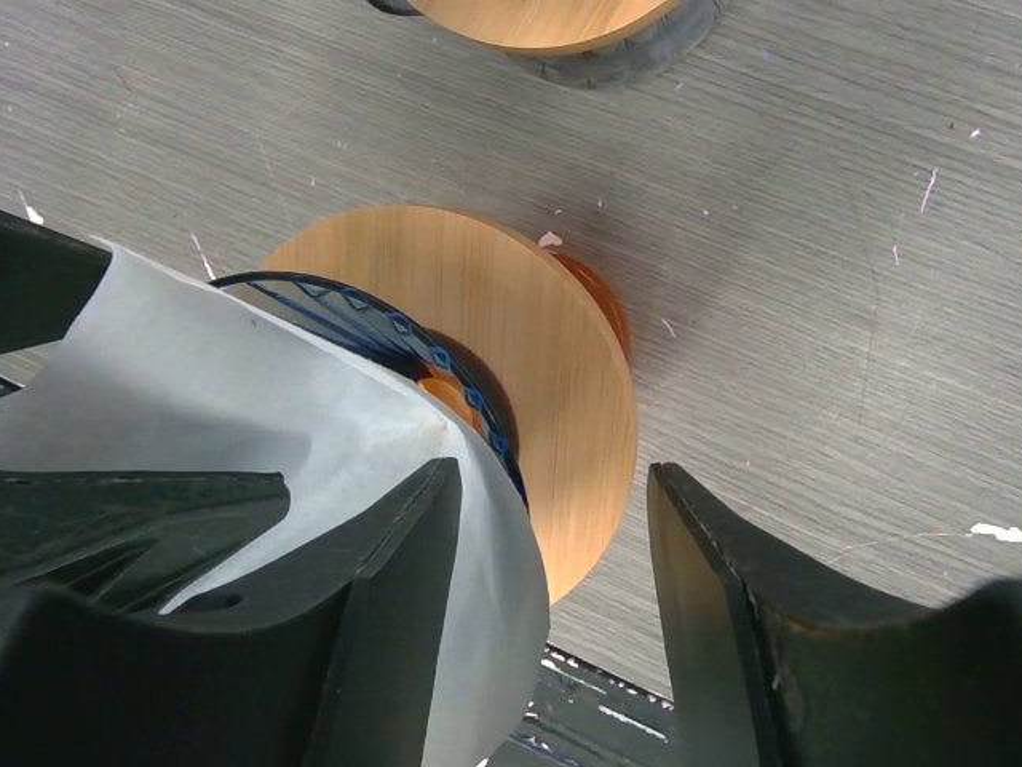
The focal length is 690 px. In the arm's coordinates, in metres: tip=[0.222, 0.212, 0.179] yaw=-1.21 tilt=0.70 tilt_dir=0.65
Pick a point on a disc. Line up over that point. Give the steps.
Disc: pixel (534, 352)
Going straight down, the gripper lands at: (574, 443)
Error right in the image ≈ -0.010 m
Error up in the image ≈ 0.023 m
Image right, in the arm's axes = (cos(yaw), sin(yaw)) = (cos(-1.21), sin(-1.21)) = (0.353, -0.936)
Image up, in the arm's axes = (-sin(yaw), cos(yaw)) = (0.936, 0.353)
Move = error right · image right + error up · image up = -0.010 · (0.353, -0.936) + 0.023 · (0.936, 0.353) = (0.018, 0.017) m
Goal = tip + move = (0.222, 0.212) + (0.018, 0.017) = (0.240, 0.229) m
Distance to move = √(0.018² + 0.017²) = 0.025 m
Lined up to begin with (within 0.02 m)? 0.025 ≥ 0.02, so no
